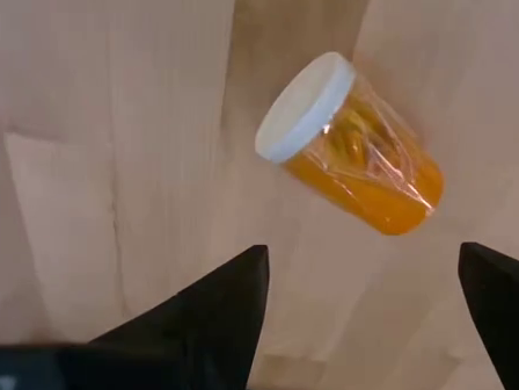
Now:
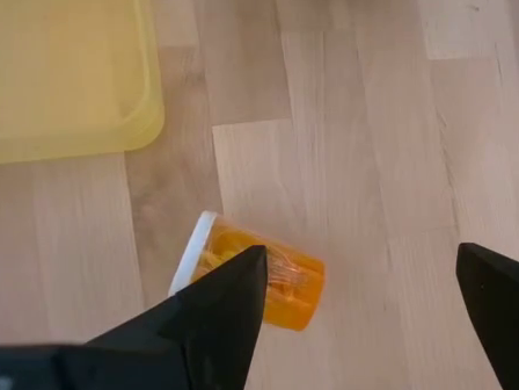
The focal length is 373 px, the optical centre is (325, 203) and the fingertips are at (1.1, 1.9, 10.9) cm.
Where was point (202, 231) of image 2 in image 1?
[332, 96]
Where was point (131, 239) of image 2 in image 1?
[225, 34]
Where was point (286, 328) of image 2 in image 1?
[374, 227]
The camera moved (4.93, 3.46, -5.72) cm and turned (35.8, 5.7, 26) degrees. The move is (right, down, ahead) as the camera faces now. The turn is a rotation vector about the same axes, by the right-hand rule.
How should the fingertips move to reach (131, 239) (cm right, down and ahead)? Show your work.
In image 1: (225, 34)
Lens distortion: small
Without the rotation = (225, 34) rotated by (-35.8, -5.7, -26) degrees = (177, 339)
Shift in y = 339 - 239 = 100 px
Pixels from centre = 339 - 203 = 136 px
Depth = (focal length × move down - pixels from centre × move ahead) / shift = (373 × 3.46 - 136 × (-5.72)) / 100 = (1290.58 - (-777.92)) / 100 = 2068.5 / 100 = 20.7 cm
Right of the camera = (x - centre x) × depth / focal length = (131 - 325) × 20.7 / 373 = -10.8 cm
Down from the camera = (y - centre y) × depth / focal length = (239 - 203) × 20.7 / 373 = 2.0 cm
Offset = (right, down, depth) - fingertips = (-10.8, 2.0, 20.7) - (1.1, 1.9, 10.9) = (-11.9, 0.1, 9.8) cm
Would the fingertips close on that exact spot? no
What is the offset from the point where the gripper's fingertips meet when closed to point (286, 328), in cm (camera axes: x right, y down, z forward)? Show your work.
In image 1: (374, 227)
Lens distortion: small
Without the rotation = (374, 227) rotated by (-35.8, -5.7, -26) degrees = (414, 473)
Shift in y = 473 - 328 = 145 px
Pixels from centre = 473 - 203 = 270 px
Depth = (focal length × move down - pixels from centre × move ahead) / shift = (373 × 3.46 - 270 × (-5.72)) / 145 = (1290.58 - (-1544.4)) / 145 = 2834.98 / 145 = 19.6 cm
Right of the camera = (x - centre x) × depth / focal length = (286 - 325) × 19.6 / 373 = -2.0 cm
Down from the camera = (y - centre y) × depth / focal length = (328 - 203) × 19.6 / 373 = 6.6 cm
Offset = (right, down, depth) - fingertips = (-2.0, 6.6, 19.6) - (1.1, 1.9, 10.9) = (-3.1, 4.7, 8.7) cm
Would the fingertips close on that exact spot? no
